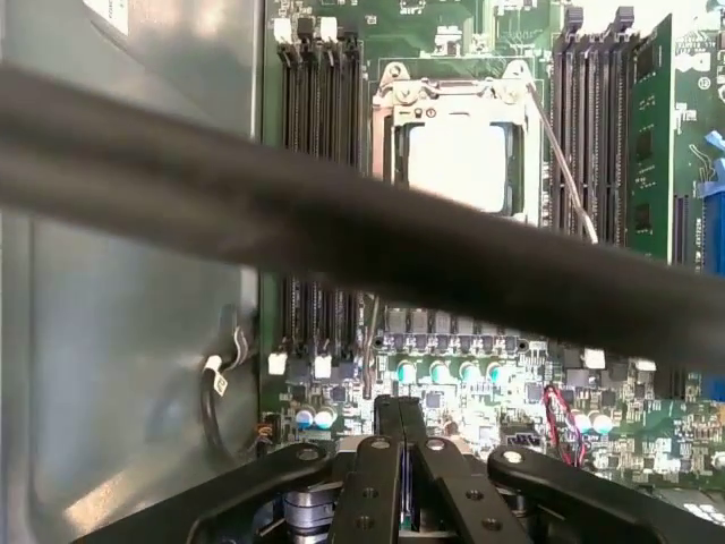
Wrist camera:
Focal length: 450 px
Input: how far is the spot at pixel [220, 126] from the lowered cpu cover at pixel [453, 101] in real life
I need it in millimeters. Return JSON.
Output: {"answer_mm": 101}
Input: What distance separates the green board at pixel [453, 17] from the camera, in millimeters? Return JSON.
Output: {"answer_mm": 205}
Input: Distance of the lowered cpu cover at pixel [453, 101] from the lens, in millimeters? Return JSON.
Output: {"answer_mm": 199}
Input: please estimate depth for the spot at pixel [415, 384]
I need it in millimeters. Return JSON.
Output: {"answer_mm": 206}
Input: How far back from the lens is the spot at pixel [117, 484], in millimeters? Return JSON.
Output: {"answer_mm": 114}
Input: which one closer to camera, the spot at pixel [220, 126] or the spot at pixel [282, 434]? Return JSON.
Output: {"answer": "spot at pixel [220, 126]"}
